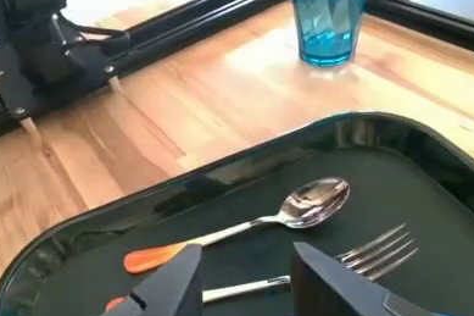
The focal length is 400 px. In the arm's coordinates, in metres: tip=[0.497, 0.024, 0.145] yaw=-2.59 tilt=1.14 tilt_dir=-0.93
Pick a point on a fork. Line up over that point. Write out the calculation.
Fork: pixel (377, 254)
Spot straight below the gripper: below the image
Offset right in the image ≈ 0.076 m
Offset up in the image ≈ 0.095 m
Image right, in the arm's axes = (cos(yaw), sin(yaw)) = (cos(-2.59), sin(-2.59)) = (-0.852, -0.524)
Image up, in the arm's axes = (-sin(yaw), cos(yaw)) = (0.524, -0.852)
Move = offset right × image right + offset up × image up = 0.076 × (-0.852, -0.524) + 0.095 × (0.524, -0.852) = (-0.015, -0.121) m
Goal = tip + move = (0.497, 0.024) + (-0.015, -0.121) = (0.482, -0.097) m
Distance to move = √((-0.015)² + (-0.121)²) = 0.122 m
Lined up to begin with (within 0.02 m)? 0.122 ≥ 0.02, so no
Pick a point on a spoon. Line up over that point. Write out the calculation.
Spoon: pixel (305, 203)
Spot straight below the gripper: below the image
Offset right in the image ≈ 0.033 m
Offset up in the image ≈ 0.136 m
Image right, in the arm's axes = (cos(yaw), sin(yaw)) = (cos(-2.59), sin(-2.59)) = (-0.852, -0.524)
Image up, in the arm's axes = (-sin(yaw), cos(yaw)) = (0.524, -0.852)
Move = offset right × image right + offset up × image up = 0.033 × (-0.852, -0.524) + 0.136 × (0.524, -0.852) = (0.043, -0.133) m
Goal = tip + move = (0.497, 0.024) + (0.043, -0.133) = (0.540, -0.109) m
Distance to move = √(0.043² + (-0.133)²) = 0.140 m
Lined up to begin with (within 0.02 m)? 0.140 ≥ 0.02, so no
